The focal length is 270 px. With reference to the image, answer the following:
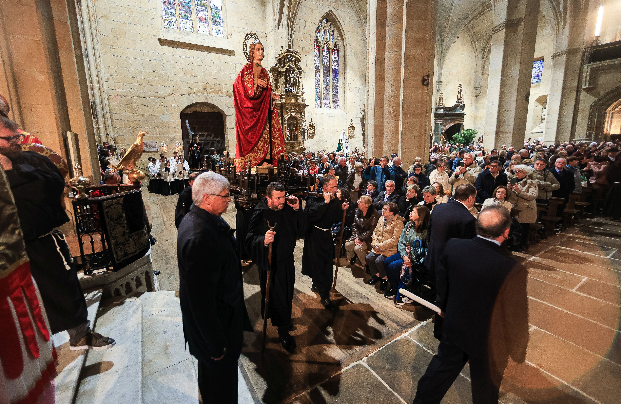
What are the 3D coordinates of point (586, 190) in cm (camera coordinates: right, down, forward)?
(704, -29, 696)

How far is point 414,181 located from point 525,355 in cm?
383

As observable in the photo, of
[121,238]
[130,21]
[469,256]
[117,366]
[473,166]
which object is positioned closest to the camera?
[469,256]

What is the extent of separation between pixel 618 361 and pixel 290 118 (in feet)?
50.5

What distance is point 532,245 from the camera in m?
5.68

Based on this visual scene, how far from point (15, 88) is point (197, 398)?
17.6ft

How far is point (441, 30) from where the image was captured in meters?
22.0

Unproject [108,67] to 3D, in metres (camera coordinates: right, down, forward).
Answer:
(-8.85, -5.90, 11.98)

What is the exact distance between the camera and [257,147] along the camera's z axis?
18.8 feet

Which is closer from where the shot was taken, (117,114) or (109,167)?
(109,167)

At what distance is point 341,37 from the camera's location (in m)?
18.9

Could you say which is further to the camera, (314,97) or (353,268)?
(314,97)

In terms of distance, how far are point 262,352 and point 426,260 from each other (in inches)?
88.0

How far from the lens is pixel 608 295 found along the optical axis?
380 cm

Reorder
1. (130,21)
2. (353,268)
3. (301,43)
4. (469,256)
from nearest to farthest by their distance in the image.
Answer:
(469,256), (353,268), (130,21), (301,43)

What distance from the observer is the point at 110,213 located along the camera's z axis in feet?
11.8

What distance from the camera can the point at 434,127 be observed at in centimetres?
2177

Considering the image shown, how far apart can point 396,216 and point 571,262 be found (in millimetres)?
3336

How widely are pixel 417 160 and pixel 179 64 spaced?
12635 mm

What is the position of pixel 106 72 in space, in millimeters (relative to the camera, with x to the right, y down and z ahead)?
(-8928, -5674, 11969)

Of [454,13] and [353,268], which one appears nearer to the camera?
[353,268]

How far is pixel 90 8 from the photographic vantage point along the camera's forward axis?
11.1 meters

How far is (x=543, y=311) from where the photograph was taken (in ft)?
11.6
